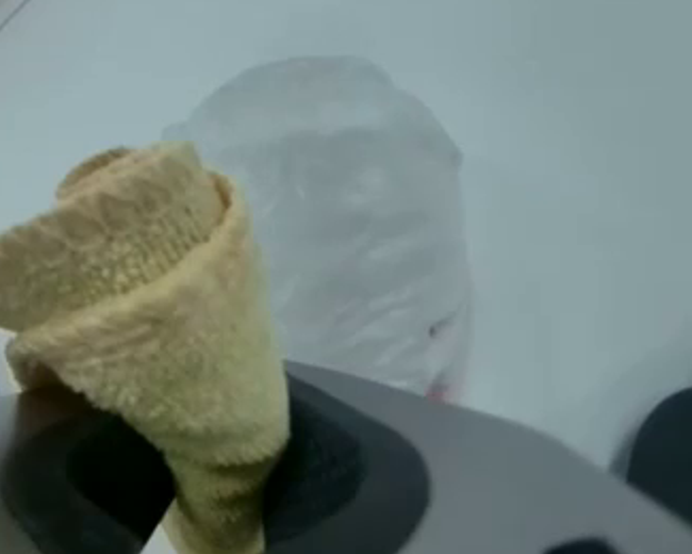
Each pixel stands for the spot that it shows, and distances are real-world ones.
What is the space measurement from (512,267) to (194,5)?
0.688m

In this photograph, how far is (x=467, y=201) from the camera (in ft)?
1.417

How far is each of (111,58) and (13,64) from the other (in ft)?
2.188

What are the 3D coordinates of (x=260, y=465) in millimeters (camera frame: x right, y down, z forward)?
(-19, 50, 81)

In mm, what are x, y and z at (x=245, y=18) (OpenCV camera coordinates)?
(-140, -437, 424)

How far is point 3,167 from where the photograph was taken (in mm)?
666

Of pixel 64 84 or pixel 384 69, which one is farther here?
pixel 64 84

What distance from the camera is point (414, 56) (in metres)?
0.397

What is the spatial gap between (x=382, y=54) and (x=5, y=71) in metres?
1.369

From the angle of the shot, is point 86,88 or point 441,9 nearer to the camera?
point 441,9

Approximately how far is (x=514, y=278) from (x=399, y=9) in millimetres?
391

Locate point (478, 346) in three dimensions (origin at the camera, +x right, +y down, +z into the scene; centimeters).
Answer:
(18.1, 9.6, 46.9)

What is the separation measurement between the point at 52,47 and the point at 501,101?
1124 mm

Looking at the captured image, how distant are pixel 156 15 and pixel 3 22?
1089 millimetres

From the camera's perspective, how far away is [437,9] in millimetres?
374

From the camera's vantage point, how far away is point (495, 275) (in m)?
0.442

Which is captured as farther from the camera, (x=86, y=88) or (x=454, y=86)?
(x=86, y=88)

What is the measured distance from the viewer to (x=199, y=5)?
0.429m

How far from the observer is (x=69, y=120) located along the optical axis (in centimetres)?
54.8

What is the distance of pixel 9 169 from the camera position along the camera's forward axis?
65.4 cm

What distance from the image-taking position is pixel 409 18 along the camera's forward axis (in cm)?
38.4
